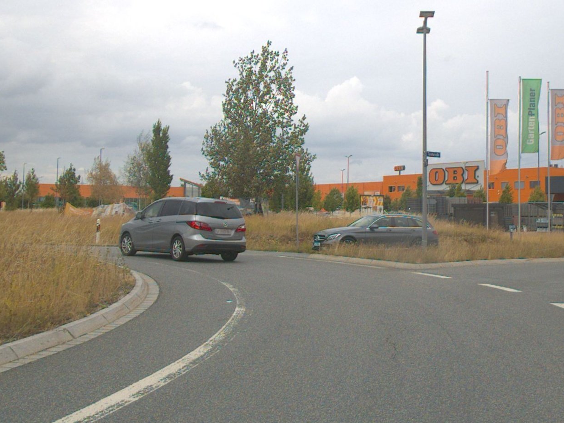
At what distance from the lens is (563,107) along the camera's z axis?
46349mm

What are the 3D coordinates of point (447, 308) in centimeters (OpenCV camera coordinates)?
(243, 136, 1072)

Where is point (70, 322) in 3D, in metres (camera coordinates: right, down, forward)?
(-2.37, 1.18, 8.54)

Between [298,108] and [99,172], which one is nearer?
[298,108]

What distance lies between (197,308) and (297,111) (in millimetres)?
35811

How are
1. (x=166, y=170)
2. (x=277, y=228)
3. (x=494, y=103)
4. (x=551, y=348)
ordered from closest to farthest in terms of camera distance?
(x=551, y=348) → (x=277, y=228) → (x=494, y=103) → (x=166, y=170)

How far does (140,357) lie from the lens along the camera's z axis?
7260 millimetres

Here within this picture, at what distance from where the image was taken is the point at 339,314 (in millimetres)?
10021

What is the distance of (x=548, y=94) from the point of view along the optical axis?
46.4 m

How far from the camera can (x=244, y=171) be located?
44271 millimetres

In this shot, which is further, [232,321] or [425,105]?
[425,105]

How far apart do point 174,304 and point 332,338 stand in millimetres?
3259

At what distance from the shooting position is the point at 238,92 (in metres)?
44.7

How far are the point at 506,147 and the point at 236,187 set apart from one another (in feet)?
54.1

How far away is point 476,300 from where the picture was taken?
11748mm

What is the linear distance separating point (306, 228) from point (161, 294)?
21.6 meters

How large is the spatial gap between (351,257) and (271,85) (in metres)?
23.9

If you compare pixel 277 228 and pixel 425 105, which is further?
pixel 277 228

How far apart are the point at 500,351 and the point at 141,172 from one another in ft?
173

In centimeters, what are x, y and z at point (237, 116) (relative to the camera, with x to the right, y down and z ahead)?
(-274, -555, 4539)

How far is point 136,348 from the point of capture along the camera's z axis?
7.60 m

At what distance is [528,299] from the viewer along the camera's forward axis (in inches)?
468

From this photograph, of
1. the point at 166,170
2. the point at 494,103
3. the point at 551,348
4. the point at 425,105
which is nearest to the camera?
the point at 551,348
